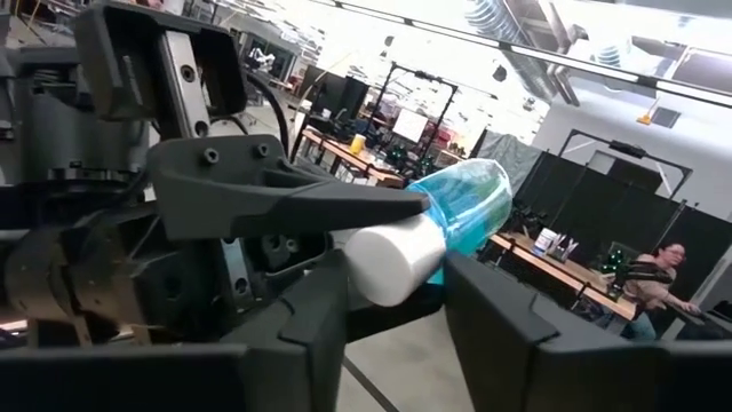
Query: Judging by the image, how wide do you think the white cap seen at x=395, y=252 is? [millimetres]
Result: 26 mm
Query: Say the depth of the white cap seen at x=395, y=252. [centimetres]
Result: 9.3 cm
